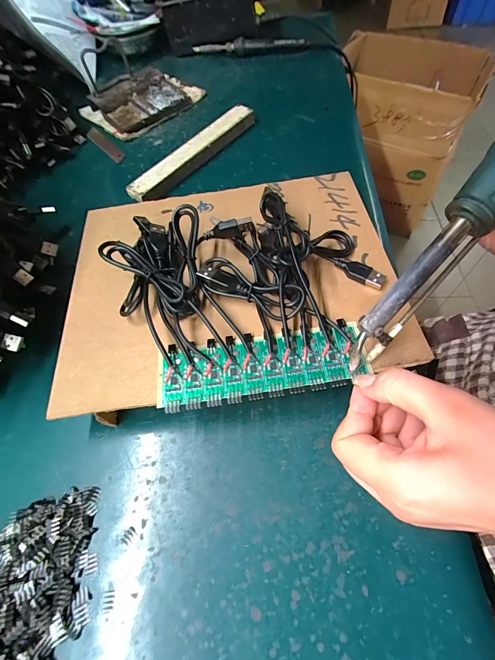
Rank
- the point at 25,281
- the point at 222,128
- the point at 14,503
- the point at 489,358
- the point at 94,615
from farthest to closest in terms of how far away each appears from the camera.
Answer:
the point at 222,128
the point at 25,281
the point at 489,358
the point at 14,503
the point at 94,615

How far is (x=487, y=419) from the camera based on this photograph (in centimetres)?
14.6

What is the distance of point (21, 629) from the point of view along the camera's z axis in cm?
18.2

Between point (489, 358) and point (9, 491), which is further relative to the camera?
point (489, 358)

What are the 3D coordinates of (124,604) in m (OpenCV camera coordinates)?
(-0.071, 0.160, 0.190)

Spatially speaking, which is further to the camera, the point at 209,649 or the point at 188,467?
the point at 188,467

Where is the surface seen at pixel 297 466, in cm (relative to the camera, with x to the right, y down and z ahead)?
(3.4, 9.3, 21.7)

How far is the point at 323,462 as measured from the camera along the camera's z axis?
215 mm

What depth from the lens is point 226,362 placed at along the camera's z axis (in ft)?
0.72

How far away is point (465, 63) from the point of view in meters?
1.05

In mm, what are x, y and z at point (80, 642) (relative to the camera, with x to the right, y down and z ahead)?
(-93, 175, 184)

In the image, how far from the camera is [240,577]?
19.0cm

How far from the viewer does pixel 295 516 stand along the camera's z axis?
20.1cm

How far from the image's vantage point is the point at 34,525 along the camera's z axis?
20.9 cm

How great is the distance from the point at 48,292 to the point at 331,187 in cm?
28.8

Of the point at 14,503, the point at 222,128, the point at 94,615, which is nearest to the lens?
the point at 94,615

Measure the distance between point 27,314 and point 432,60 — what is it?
58.16 inches

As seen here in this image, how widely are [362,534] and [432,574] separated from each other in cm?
4.0

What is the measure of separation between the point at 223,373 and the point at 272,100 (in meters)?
0.45

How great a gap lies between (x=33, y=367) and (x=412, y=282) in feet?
0.97

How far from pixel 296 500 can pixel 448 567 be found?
9.1cm

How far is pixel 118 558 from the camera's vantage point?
0.663ft

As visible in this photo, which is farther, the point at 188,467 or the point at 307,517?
the point at 188,467
